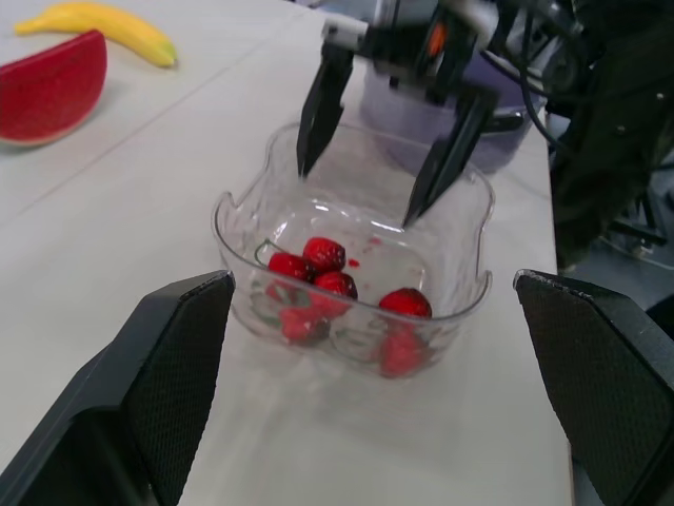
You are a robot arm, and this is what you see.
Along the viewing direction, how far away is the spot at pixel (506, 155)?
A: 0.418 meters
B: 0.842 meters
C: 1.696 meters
A: 0.418 meters

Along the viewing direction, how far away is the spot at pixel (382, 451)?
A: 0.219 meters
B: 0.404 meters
A: 0.219 meters

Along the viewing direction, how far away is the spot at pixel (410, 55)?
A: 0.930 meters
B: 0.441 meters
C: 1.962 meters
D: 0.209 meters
D: 0.209 meters

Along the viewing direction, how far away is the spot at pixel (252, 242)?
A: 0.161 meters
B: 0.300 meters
B: 0.300 meters

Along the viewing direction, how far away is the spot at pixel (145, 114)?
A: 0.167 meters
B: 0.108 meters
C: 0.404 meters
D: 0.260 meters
C: 0.404 meters

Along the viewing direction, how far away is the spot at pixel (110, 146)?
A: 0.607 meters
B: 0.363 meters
B: 0.363 meters

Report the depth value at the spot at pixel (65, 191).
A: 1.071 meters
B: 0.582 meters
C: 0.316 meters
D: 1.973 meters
C: 0.316 meters

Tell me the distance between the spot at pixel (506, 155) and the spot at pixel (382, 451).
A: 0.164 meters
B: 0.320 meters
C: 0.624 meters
B: 0.320 meters

